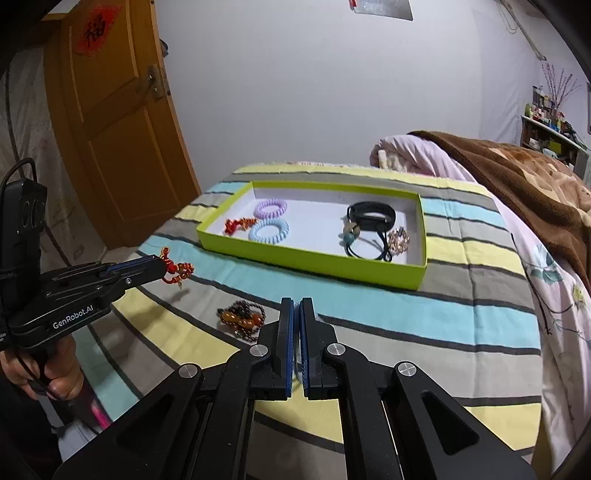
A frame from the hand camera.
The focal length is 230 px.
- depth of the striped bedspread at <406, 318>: 18.4 cm
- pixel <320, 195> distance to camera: 35.3 cm
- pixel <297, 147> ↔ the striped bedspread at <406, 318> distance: 129.3 cm
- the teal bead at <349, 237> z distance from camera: 26.4 cm
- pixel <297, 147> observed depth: 128.5 cm
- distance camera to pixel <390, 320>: 18.6 cm
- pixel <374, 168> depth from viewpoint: 43.1 cm
